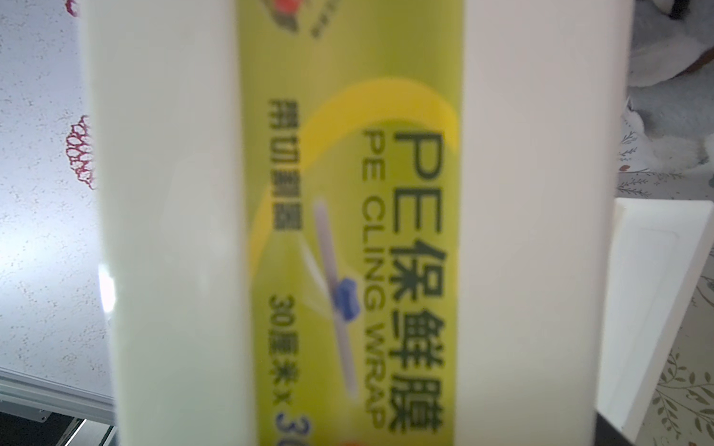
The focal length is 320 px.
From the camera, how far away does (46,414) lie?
82.3 cm

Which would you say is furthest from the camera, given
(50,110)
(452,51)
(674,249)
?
(50,110)

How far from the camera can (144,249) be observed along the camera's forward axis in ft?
0.18

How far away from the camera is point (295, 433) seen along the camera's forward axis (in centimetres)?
6.0

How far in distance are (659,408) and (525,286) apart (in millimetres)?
323

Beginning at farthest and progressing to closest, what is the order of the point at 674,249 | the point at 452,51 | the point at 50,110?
the point at 50,110
the point at 674,249
the point at 452,51

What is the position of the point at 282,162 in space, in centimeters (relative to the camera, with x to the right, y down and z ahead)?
(-1.2, -0.9, 5.2)

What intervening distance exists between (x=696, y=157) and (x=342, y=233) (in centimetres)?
38.0

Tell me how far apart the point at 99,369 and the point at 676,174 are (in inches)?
42.81

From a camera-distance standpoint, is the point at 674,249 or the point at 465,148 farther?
the point at 674,249

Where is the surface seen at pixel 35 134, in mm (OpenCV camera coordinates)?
(-638, -168, 700)

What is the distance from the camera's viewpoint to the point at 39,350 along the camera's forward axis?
758mm

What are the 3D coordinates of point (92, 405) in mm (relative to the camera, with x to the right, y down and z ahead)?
(-571, 369, 781)

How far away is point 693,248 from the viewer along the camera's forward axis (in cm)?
20.0

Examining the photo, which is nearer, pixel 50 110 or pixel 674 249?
pixel 674 249

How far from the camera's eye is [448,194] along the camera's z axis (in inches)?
1.98

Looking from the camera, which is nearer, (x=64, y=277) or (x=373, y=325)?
(x=373, y=325)

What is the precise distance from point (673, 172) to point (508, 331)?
39.4cm

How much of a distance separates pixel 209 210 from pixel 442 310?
4.1cm

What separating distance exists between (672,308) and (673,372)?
0.09m

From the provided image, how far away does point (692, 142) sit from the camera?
0.25m

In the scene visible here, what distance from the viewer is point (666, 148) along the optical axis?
269mm

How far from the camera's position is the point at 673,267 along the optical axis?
0.21m
